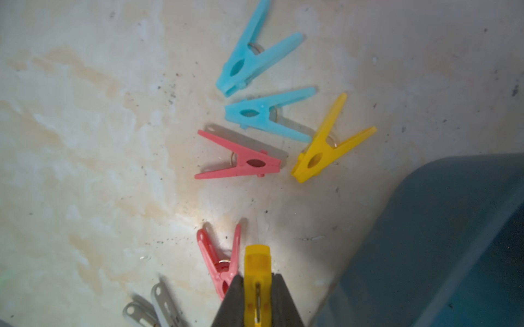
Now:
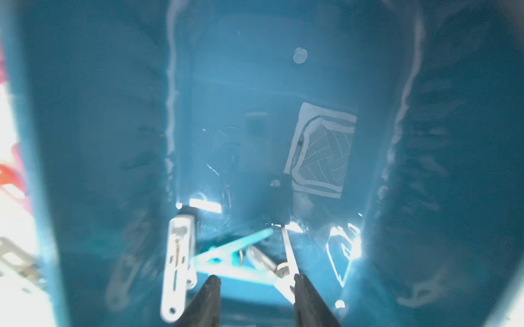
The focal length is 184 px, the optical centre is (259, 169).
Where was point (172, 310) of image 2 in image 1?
out of view
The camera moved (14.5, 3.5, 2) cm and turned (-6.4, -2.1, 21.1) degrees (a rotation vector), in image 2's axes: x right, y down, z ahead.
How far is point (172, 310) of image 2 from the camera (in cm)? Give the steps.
In image 1: out of view, so can't triangulate
Depth ~ 11.1 cm
